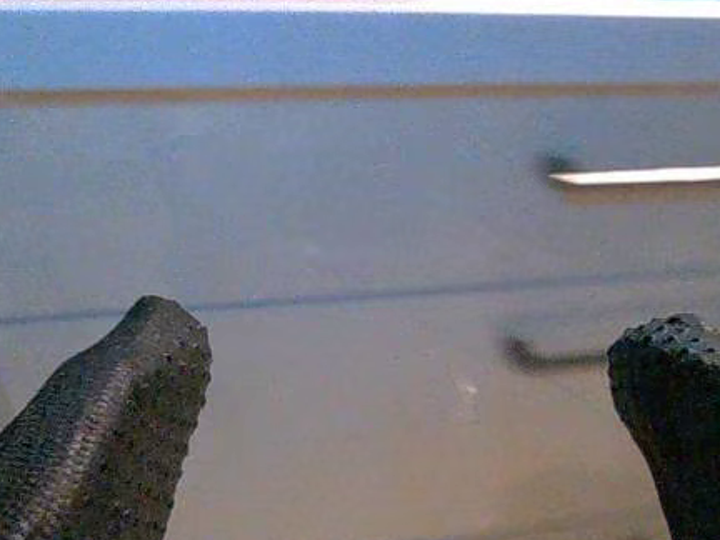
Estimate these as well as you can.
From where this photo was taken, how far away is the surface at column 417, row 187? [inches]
15.0 in
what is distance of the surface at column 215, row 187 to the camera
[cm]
36.0 cm
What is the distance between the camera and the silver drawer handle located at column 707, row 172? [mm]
411 mm
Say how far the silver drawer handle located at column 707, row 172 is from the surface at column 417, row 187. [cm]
18.5 cm
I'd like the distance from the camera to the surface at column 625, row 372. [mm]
98 mm
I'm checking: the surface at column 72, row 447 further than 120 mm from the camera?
No
